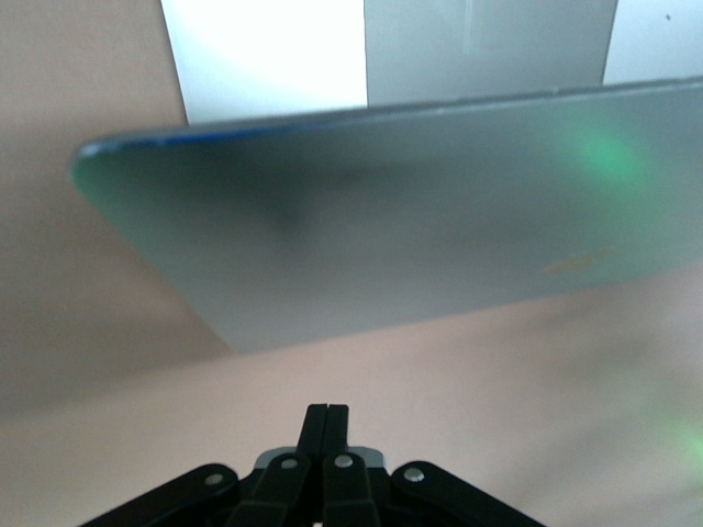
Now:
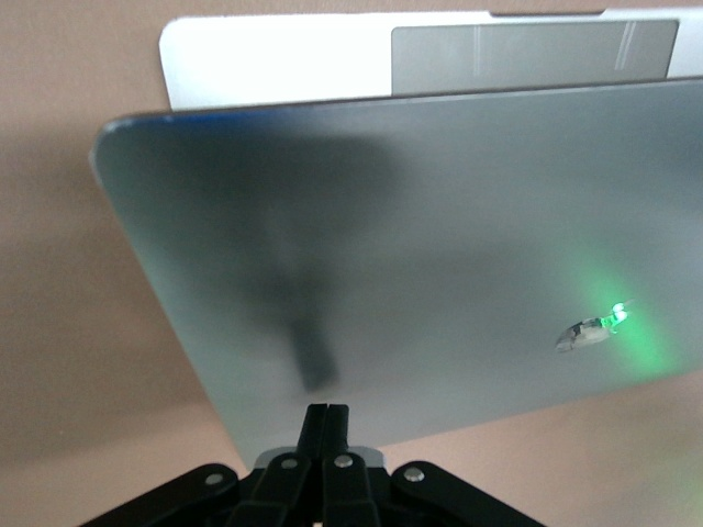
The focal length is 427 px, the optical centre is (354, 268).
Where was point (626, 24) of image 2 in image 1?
out of view
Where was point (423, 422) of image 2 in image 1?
[400, 314]
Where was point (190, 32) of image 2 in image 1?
out of view
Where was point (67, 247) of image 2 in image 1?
[65, 124]
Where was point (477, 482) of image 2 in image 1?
[452, 381]
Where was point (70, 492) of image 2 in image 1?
[76, 369]
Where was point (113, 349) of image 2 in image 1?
[111, 229]
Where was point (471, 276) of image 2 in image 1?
[439, 161]
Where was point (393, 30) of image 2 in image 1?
out of view
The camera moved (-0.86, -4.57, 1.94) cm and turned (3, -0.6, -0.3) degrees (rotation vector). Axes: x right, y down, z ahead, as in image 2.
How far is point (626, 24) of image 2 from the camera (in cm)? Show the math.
Same point in image 1: out of view, so can't triangulate
Estimated depth ≈ 18.7 cm
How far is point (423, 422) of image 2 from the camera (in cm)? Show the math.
Same point in image 1: (400, 314)
Lens distortion: small
Without the rotation = (400, 314) rotated by (-3, 0.6, 0.3) degrees = (405, 337)
Parallax in y = 337 − 422 = -85 px
Pixels from centre = 337 − 268 = 69 px
Depth = (focal length × move down − pixels from centre × move ahead) ÷ parallax = (427 × (-4.57) − 69 × 1.94) ÷ (-85) = (-1951.39 − 133.86) ÷ (-85) = -2085.25 ÷ (-85) = 24.5 cm
